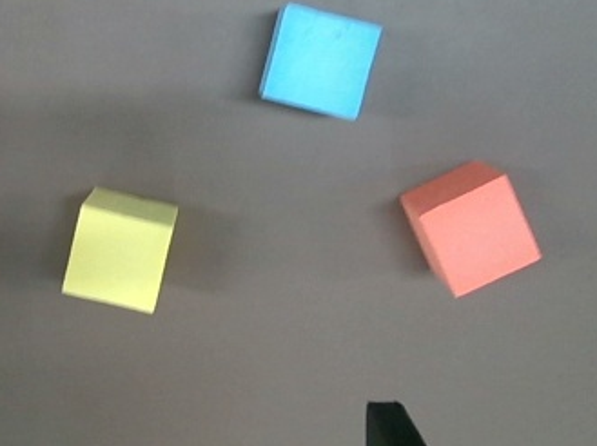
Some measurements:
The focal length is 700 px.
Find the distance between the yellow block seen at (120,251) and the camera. ~18.0 in
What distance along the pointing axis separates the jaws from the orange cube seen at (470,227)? ~11.3 in
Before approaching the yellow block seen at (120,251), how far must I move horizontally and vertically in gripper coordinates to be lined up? Left by 1.6 in and down by 1.3 in
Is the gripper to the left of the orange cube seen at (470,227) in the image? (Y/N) Y
